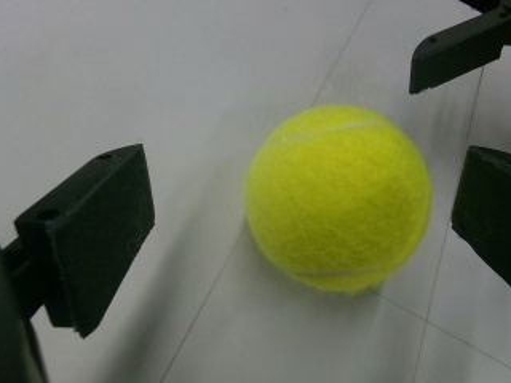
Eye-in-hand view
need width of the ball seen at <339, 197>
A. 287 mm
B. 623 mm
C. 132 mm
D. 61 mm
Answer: D. 61 mm
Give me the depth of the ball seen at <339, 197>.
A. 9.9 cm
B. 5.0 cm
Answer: A. 9.9 cm
